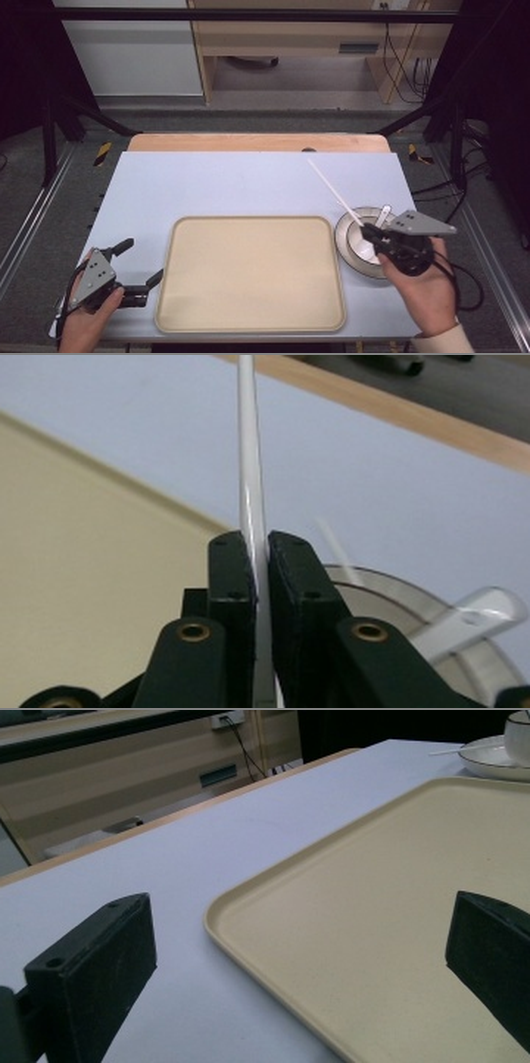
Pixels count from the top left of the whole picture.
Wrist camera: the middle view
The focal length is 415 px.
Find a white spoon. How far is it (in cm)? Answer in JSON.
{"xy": [485, 610], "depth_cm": 17.3}
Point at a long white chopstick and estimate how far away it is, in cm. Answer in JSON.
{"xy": [250, 428], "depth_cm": 14.7}
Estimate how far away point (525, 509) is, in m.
0.34
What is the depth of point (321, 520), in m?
0.32
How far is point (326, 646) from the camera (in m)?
0.08
